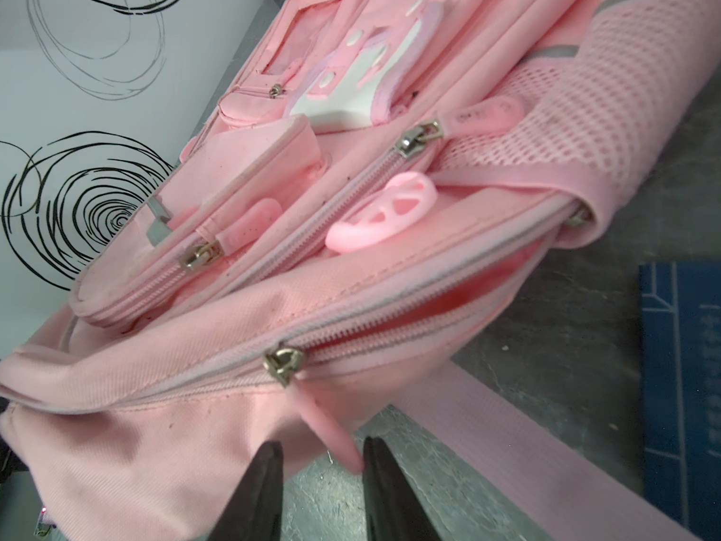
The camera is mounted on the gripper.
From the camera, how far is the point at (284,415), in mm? 94 mm
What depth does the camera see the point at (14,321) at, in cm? 53.3 cm
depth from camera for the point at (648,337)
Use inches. 5.5 in
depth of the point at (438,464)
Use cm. 17.0 cm
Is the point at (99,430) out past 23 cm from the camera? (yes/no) no
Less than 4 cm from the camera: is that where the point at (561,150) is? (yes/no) no
